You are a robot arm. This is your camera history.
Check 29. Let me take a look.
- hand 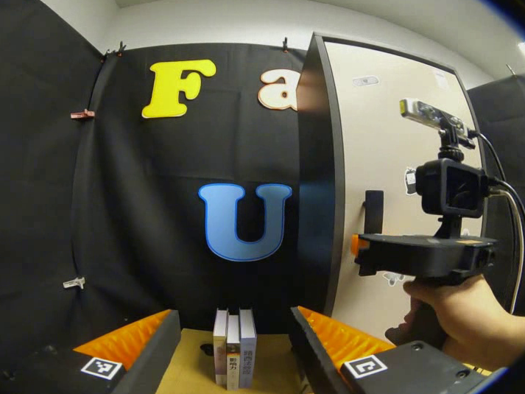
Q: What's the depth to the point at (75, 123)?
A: Roughly 60.4 cm from the viewpoint.
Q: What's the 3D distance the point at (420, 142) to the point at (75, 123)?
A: That's roughly 99.8 cm.
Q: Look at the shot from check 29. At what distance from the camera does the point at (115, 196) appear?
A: It's about 71.5 cm away.
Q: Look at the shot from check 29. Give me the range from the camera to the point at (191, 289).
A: It's roughly 77.0 cm from the lens.
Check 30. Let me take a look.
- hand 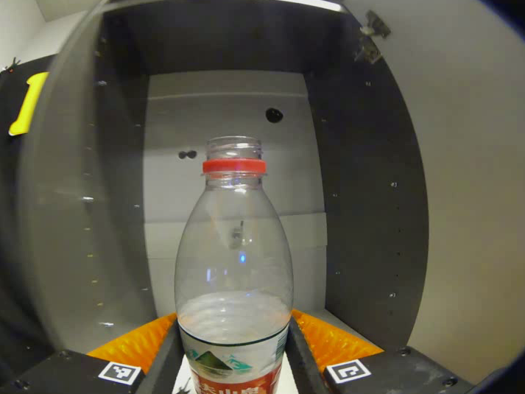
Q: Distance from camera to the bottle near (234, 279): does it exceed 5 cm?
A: yes
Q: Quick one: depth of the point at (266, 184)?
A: It's 45.3 cm away.
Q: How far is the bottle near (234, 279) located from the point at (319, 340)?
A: Around 6.0 cm, point to point.
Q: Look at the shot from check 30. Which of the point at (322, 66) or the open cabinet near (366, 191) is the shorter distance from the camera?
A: The open cabinet near (366, 191).
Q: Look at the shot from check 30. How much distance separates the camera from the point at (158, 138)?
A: 41.9 cm or so.
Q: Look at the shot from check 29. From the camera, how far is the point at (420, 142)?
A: Depth: 34.2 cm.
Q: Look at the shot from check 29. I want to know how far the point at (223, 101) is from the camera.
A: I'd estimate 79.4 cm.
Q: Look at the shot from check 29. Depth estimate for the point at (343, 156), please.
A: Roughly 34.8 cm.
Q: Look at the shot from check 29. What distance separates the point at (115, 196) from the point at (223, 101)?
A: 55.7 cm
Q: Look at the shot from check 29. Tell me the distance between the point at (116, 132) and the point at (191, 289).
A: They're about 71.1 cm apart.
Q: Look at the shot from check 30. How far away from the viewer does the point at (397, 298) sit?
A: Somewhere near 23.8 cm.
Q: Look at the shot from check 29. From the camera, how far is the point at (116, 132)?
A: 70.3 cm.
